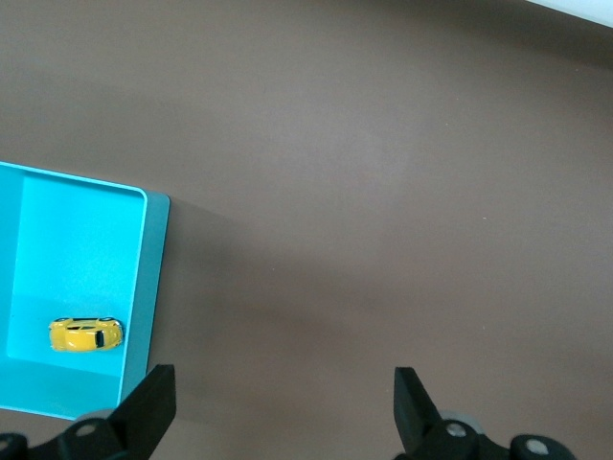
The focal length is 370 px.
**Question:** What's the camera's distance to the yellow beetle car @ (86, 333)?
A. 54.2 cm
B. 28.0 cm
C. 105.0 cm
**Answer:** A. 54.2 cm

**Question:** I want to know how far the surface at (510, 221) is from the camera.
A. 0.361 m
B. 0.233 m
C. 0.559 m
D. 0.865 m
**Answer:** C. 0.559 m

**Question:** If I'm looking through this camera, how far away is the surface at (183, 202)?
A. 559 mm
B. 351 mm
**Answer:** A. 559 mm

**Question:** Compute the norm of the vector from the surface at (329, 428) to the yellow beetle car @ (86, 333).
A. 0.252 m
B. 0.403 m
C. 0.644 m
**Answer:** B. 0.403 m

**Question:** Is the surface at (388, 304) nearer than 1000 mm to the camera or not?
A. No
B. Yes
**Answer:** B. Yes

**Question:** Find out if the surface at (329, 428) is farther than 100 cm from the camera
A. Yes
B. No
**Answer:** B. No

